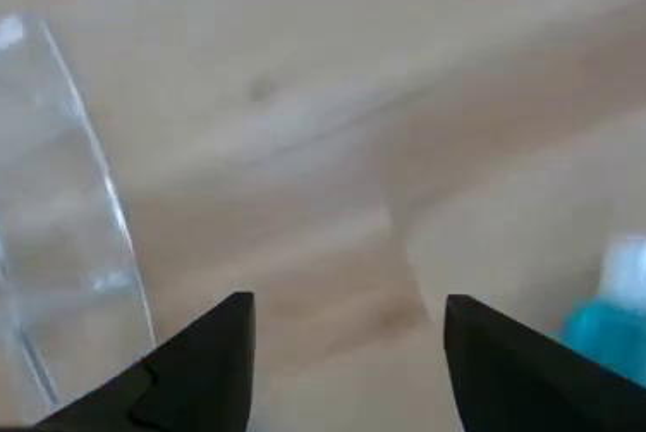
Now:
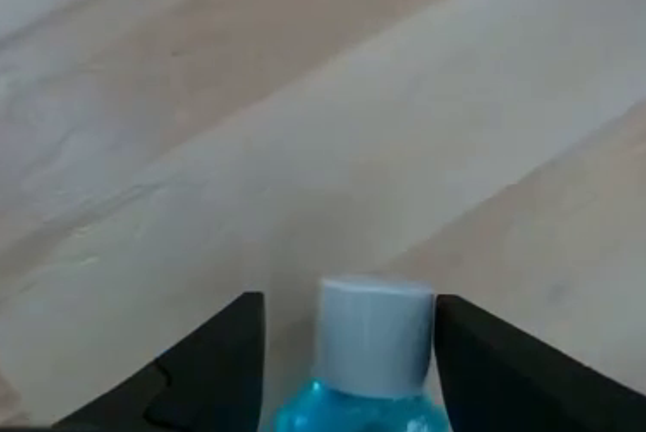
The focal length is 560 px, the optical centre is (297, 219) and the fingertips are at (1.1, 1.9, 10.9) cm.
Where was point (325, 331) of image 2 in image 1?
[610, 271]
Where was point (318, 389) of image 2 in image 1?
[597, 304]
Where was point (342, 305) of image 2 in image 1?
[625, 259]
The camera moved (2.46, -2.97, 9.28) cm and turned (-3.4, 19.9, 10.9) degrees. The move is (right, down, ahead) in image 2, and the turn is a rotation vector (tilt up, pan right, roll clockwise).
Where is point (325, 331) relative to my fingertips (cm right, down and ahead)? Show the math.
In image 1: (610, 271)
Lens distortion: small
With the camera's turn undone = (610, 271) rotated by (3.4, -19.9, -10.9) degrees = (390, 198)
Parallax in y = 198 − 331 = -133 px
Pixels from centre = 198 − 219 = -21 px
Depth = (focal length × move down − pixels from centre × move ahead) ÷ parallax = (560 × (-2.97) − (-21) × 9.28) ÷ (-133) = (-1663.2 − (-194.88)) ÷ (-133) = -1468.32 ÷ (-133) = 11.0 cm
Right of the camera = (x − centre x) × depth ÷ focal length = (325 − 297) × 11.0 ÷ 560 = 0.6 cm
Down from the camera = (y − centre y) × depth ÷ focal length = (331 − 219) × 11.0 ÷ 560 = 2.2 cm
From the fingertips = (right, down, depth) − fingertips = (0.6, 2.2, 11.0) − (1.1, 1.9, 10.9) = (-0.5, 0.3, 0.1) cm
Between the fingers? yes
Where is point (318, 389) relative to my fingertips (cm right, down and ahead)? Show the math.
In image 1: (597, 304)
Lens distortion: small
With the camera's turn undone = (597, 304) rotated by (3.4, -19.9, -10.9) degrees = (385, 228)
Parallax in y = 228 − 389 = -161 px
Pixels from centre = 228 − 219 = 9 px
Depth = (focal length × move down − pixels from centre × move ahead) ÷ parallax = (560 × (-2.97) − 9 × 9.28) ÷ (-161) = (-1663.2 − 83.52) ÷ (-161) = -1746.72 ÷ (-161) = 10.8 cm
Right of the camera = (x − centre x) × depth ÷ focal length = (318 − 297) × 10.8 ÷ 560 = 0.4 cm
Down from the camera = (y − centre y) × depth ÷ focal length = (389 − 219) × 10.8 ÷ 560 = 3.3 cm
From the fingertips = (right, down, depth) − fingertips = (0.4, 3.3, 10.8) − (1.1, 1.9, 10.9) = (-0.7, 1.4, -0.1) cm
Between the fingers? maybe
